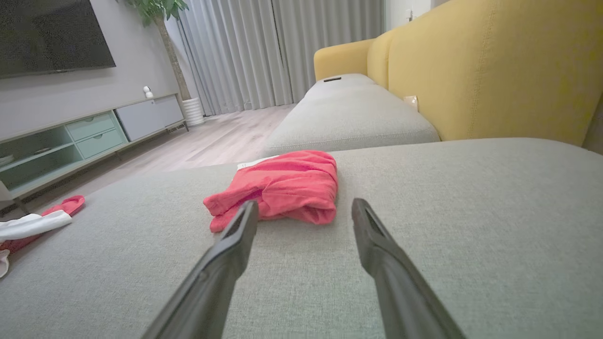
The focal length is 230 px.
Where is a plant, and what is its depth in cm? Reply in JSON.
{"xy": [151, 15], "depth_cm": 283.3}
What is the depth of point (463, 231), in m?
0.230
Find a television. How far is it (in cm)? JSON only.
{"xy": [53, 43], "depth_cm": 184.2}
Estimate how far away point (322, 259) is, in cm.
22.9
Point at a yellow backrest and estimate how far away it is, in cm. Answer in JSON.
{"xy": [497, 59], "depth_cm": 49.1}
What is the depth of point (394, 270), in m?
0.071
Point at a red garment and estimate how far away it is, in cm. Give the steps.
Location: (289, 181)
Endpoints: (214, 194), (337, 185)
Apparent size = sqrt((337 - 214)**2 + (194 - 185)**2) = 123 px
Actual size ~ 14.8 cm
Depth = focal length * actual size / apparent size = 230 * 14.8 / 123 = 27.7 cm
